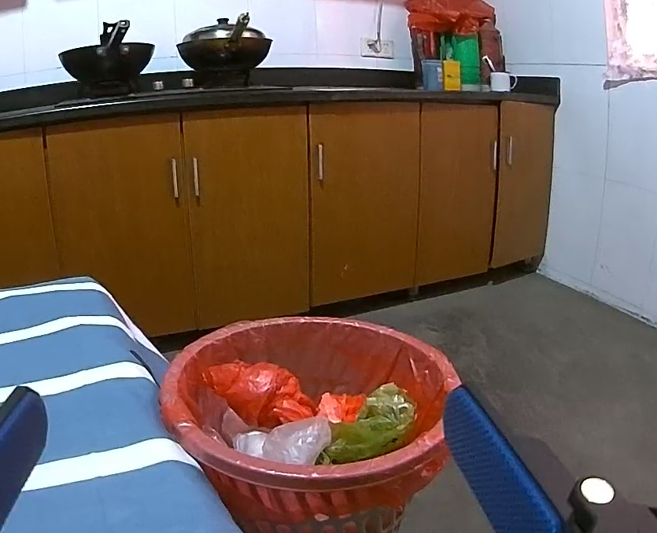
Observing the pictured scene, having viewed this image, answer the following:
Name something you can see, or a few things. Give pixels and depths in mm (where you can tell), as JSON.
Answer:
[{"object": "clear bag", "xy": [286, 441]}, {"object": "basket", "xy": [313, 523], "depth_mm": 346}, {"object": "red liner", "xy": [407, 374]}]

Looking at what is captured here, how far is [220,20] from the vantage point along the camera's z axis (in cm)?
146.4

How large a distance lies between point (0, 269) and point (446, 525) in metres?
1.263

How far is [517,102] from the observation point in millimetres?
1707

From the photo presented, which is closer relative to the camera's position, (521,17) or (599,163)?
(599,163)

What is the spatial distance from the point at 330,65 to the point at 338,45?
0.339ft

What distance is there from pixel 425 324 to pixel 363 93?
30.65 inches

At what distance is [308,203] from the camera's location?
4.797 ft

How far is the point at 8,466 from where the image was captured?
7.9 centimetres

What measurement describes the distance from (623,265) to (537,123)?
0.657m

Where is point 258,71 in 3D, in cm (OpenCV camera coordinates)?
(-26.1, -77.7, 180.6)

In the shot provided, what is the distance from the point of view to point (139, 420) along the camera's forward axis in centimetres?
36.0

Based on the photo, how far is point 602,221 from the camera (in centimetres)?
171.4

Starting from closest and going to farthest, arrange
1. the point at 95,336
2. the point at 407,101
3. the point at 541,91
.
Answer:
the point at 95,336 < the point at 407,101 < the point at 541,91

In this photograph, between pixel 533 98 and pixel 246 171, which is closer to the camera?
pixel 246 171

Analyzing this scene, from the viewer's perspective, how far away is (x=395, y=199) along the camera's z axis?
5.223ft

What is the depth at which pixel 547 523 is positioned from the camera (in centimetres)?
7.2

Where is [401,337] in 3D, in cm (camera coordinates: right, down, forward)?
(8.2, 7.8, 53.0)
